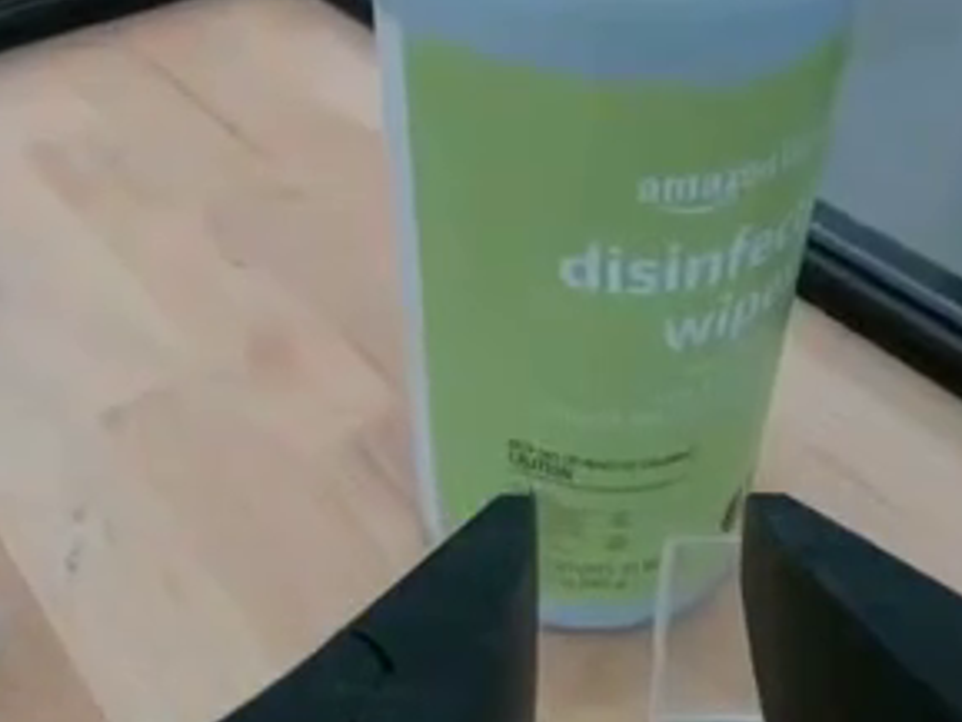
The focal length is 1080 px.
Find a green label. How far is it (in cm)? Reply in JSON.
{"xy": [614, 194], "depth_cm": 21.7}
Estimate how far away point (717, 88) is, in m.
0.205
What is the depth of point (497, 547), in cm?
9.0
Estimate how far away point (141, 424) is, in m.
0.388
